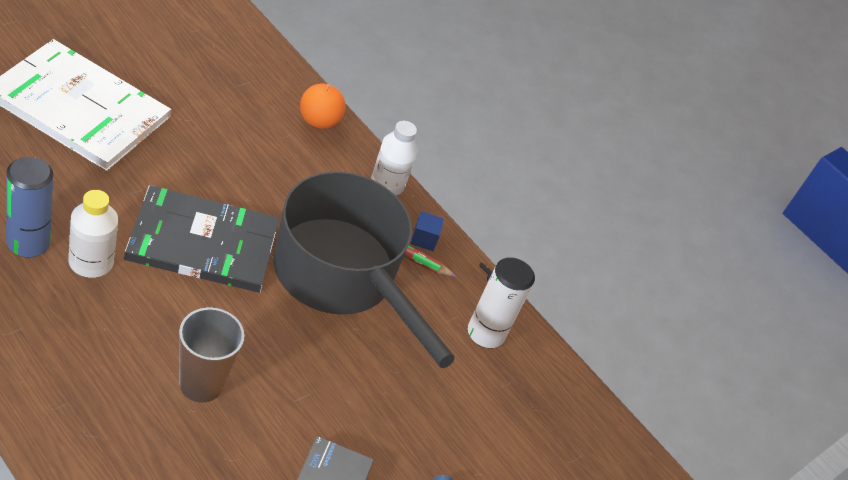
Question: Is the distance from the camera to the cube @ <427, 231> smaller than the distance from the camera to the surface at <556, 21>?
Answer: yes

Question: Give the depth of the marker @ <427, 262> relative to the camera. (in m) Tell me briefly.
Answer: The marker @ <427, 262> lies at roughly 1.67 m from the camera.

Question: What is the Euclidean distance between the marker @ <427, 262> and the book @ <80, 104> (m)? Tell me briefly.
Answer: The marker @ <427, 262> and the book @ <80, 104> are 0.53 m apart.

Question: How far back from the lens is the pot @ <353, 239> (m)? Tell me briefly.
Answer: The distance between the lens and the pot @ <353, 239> is 1.68 m.

Question: I'd like to know the distance between the pot @ <353, 239> and the cube @ <427, 231>. (in m) Tell me briefly.
Answer: The distance from the pot @ <353, 239> to the cube @ <427, 231> is 0.10 m.

Question: Is the surface at <509, 250> nearer to the point the photo was taken from than the surface at <53, 312>?
Answer: no

Question: The book @ <80, 104> is how far from the camera (m)? Tell me briefly.
Answer: The book @ <80, 104> has a depth from the camera of 1.70 m.

